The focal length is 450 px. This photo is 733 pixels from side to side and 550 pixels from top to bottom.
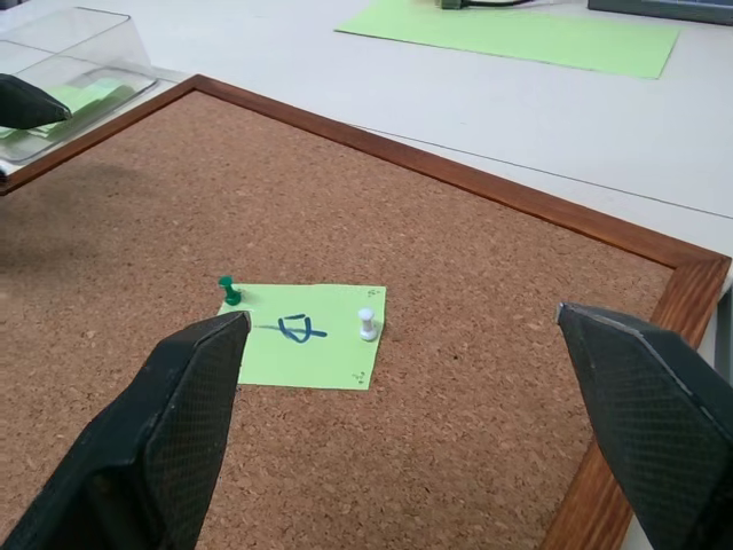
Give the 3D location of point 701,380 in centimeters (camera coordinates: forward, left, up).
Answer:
(6.5, -5.0, -1.5)

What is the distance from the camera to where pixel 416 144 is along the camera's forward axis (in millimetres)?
302

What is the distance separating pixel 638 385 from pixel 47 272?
269 millimetres

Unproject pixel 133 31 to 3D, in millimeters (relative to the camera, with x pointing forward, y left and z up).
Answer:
(372, 188, 203)

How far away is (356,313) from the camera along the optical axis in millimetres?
198

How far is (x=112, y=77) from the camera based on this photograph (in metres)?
0.374

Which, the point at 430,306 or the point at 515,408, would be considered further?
the point at 430,306

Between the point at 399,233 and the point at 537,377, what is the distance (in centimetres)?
9.7

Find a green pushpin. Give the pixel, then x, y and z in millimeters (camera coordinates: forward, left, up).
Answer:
(229, 291), at (206, 59, -7)

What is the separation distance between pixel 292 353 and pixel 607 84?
308 millimetres

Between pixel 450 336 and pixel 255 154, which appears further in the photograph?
pixel 255 154

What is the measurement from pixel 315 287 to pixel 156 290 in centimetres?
8.0

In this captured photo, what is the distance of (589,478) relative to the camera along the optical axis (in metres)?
0.144

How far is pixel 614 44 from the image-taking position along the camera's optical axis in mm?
372

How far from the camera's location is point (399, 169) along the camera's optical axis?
265mm

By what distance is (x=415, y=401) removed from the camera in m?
0.170

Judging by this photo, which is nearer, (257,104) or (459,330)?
(459,330)

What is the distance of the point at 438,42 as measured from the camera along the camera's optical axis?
40.3 cm
